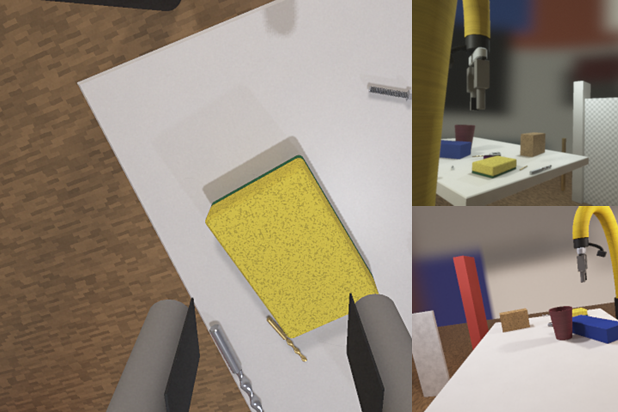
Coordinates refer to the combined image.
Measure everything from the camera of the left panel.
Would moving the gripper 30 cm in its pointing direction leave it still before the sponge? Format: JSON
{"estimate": false}
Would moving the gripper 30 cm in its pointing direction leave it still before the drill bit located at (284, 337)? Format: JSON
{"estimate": false}
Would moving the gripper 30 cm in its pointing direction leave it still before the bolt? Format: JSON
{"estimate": false}
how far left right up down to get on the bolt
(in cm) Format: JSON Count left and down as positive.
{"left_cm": -7.7, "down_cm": -5.0}
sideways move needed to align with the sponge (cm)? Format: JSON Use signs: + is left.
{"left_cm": -1.5}
